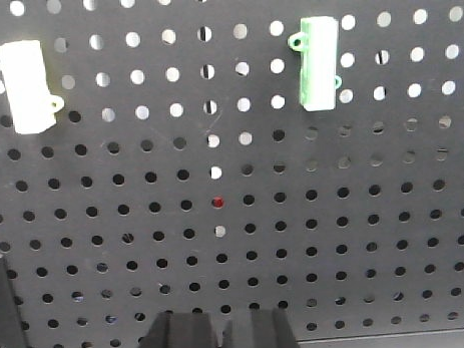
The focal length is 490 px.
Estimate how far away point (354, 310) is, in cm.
28.3
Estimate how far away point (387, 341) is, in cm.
29.2
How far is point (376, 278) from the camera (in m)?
0.276
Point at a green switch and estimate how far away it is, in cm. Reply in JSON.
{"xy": [318, 62], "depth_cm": 21.3}
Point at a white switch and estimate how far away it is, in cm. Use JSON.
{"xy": [26, 85], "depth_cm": 21.3}
